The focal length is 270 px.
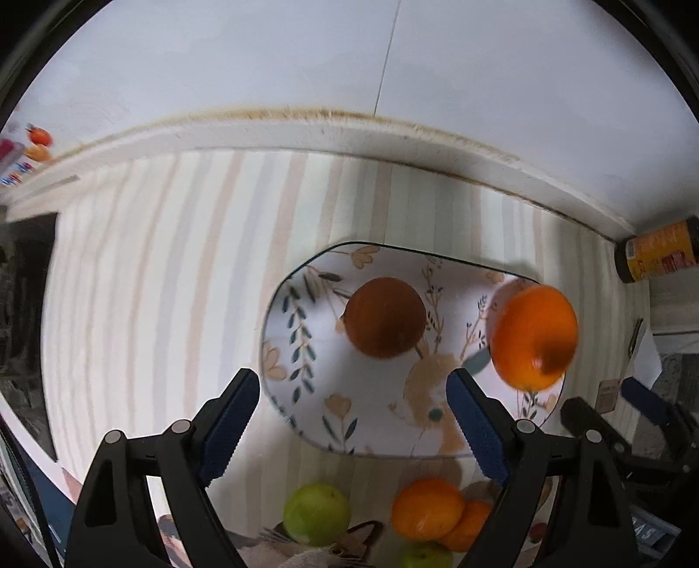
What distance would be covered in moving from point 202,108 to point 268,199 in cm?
11.7

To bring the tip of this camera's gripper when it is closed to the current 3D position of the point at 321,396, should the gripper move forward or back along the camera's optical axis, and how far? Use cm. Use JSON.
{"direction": "forward", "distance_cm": 6.4}

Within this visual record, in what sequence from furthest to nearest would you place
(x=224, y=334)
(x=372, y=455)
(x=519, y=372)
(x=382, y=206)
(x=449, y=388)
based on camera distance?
(x=382, y=206)
(x=224, y=334)
(x=372, y=455)
(x=519, y=372)
(x=449, y=388)

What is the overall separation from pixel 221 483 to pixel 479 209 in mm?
367

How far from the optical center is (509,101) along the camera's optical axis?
13.5 centimetres

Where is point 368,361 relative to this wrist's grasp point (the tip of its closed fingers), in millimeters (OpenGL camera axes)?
(14, -15, -73)

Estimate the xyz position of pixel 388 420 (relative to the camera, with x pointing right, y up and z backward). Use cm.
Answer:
(3.0, -9.8, -19.6)

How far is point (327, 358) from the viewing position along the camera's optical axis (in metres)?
0.201

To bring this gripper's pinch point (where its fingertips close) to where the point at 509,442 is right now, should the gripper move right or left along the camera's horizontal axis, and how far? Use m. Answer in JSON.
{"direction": "right", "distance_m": 0.049}

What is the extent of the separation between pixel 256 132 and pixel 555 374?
315 millimetres

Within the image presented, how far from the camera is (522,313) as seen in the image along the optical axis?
0.158 metres

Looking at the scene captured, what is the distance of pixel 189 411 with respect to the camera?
19.4 centimetres

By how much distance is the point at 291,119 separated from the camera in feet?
0.613

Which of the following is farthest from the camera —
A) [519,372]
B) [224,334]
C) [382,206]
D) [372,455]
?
[382,206]

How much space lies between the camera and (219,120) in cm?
18.3

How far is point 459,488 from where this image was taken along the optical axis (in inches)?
7.90

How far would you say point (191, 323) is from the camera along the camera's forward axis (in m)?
0.203

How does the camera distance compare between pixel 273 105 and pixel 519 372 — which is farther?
pixel 273 105

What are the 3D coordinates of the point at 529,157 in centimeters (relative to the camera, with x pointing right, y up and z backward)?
(17.1, 13.4, -18.9)

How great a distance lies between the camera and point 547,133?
15.0 cm

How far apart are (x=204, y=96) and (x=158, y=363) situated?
244 mm

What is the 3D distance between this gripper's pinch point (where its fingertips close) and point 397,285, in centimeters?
6.3

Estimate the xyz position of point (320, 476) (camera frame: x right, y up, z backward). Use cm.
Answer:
(-2.7, -15.6, -19.6)

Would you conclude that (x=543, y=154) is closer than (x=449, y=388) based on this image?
No

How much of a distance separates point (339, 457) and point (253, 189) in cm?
25.0

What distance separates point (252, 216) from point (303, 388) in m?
0.151
